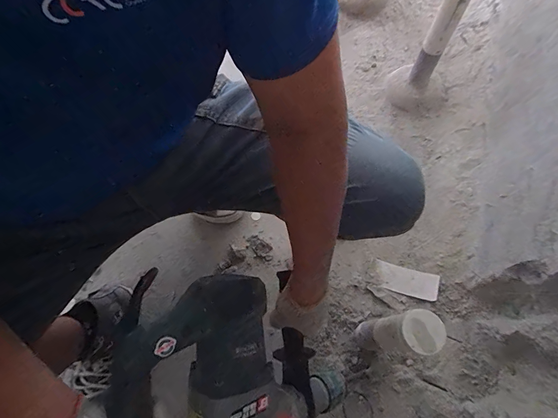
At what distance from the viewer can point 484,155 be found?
720 mm

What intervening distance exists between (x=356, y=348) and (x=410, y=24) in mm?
929

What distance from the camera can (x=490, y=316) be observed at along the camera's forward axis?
598mm

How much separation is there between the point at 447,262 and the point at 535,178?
0.23 meters

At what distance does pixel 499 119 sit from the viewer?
0.70m

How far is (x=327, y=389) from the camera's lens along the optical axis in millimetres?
512

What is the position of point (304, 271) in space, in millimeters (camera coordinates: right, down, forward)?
(32, 78, 402)

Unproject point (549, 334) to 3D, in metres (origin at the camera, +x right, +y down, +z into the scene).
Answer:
(0.393, 0.183, 0.467)

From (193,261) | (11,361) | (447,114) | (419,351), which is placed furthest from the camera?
(447,114)

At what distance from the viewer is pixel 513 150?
0.63 metres

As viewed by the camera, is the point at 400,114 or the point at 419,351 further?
the point at 400,114

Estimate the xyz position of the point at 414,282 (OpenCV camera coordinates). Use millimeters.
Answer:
(286, 154, 676)

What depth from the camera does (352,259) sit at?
709mm

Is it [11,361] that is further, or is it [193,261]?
[193,261]

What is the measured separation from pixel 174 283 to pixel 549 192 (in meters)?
0.69

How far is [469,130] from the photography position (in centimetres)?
77.0

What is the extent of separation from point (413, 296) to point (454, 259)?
0.369 feet

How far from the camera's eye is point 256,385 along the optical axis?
0.40 meters

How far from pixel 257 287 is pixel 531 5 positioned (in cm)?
87.4

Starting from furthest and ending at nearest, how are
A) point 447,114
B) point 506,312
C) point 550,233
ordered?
1. point 447,114
2. point 506,312
3. point 550,233

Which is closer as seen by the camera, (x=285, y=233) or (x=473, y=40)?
(x=285, y=233)

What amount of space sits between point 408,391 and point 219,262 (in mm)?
446

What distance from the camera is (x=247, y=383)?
39.1 centimetres
